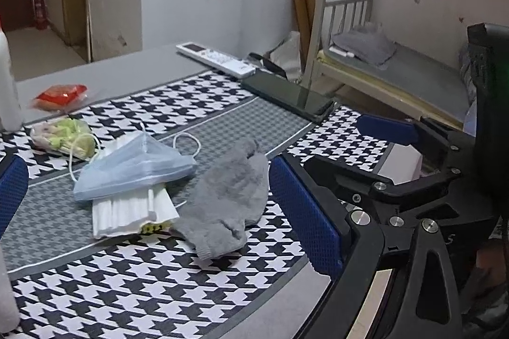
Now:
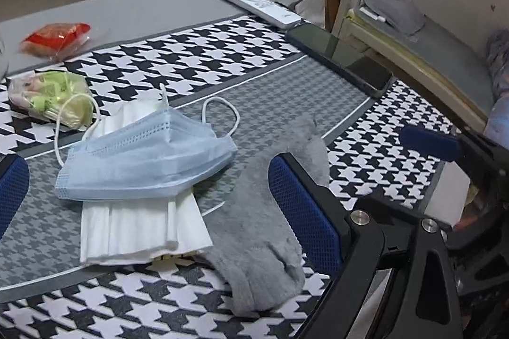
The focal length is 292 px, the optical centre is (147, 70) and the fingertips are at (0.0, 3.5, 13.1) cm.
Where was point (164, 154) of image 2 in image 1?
[143, 160]
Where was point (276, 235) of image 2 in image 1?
[226, 214]
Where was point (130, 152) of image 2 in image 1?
[121, 163]
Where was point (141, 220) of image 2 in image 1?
[132, 205]
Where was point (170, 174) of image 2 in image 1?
[147, 171]
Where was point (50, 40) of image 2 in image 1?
[56, 98]
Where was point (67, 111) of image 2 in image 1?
[76, 146]
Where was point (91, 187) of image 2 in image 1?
[96, 188]
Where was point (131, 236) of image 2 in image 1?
[126, 215]
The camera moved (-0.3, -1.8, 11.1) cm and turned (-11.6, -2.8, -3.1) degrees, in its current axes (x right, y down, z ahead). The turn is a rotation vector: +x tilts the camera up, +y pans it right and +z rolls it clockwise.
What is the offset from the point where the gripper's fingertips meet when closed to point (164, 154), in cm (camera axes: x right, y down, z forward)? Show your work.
Same point in image 1: (143, 160)
Lens distortion: small
Corrected for the turn = (143, 160) rotated by (11.6, 2.8, 3.1) degrees = (154, 98)
Disparity in y = 98 - 154 = -56 px
Pixels from centre = 98 - 70 = 28 px
Depth = (focal length * move down - pixels from centre * move ahead) / disparity = (292 * (-1.8) - 28 * 11.1) / (-56) = (-525.6 - 310.8) / (-56) = -836.4 / (-56) = 14.9 cm
Right of the camera = (x - centre x) * depth / focal length = (164 - 147) * 14.9 / 292 = 0.9 cm
Down from the camera = (y - centre y) * depth / focal length = (154 - 70) * 14.9 / 292 = 4.3 cm
From the fingertips = (right, down, depth) - fingertips = (0.9, 4.3, 14.9) - (0.0, 3.5, 13.1) = (0.9, 0.8, 1.8) cm
Between the fingers? no
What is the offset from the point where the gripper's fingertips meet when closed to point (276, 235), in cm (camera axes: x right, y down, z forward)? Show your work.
Same point in image 1: (226, 214)
Lens distortion: too large to triangulate
Estimated depth: about 15.9 cm
Right of the camera: about 8.7 cm
Down from the camera: about 11.1 cm
From the fingertips = (right, down, depth) - fingertips = (8.7, 11.1, 15.9) - (0.0, 3.5, 13.1) = (8.7, 7.6, 2.8) cm
Between the fingers? no
